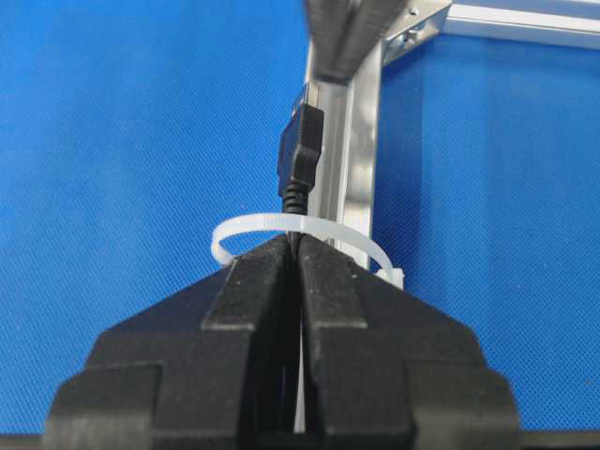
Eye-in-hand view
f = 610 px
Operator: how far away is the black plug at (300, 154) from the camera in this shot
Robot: Maybe 161 millimeters.
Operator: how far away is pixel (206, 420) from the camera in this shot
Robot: Maybe 63 millimeters.
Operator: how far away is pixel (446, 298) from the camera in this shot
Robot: Maybe 228 millimeters.
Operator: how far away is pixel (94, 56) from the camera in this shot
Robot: Maybe 274 millimeters.
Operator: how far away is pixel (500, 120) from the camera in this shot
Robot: Maybe 265 millimeters.
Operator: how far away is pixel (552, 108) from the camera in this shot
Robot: Maybe 268 millimeters.
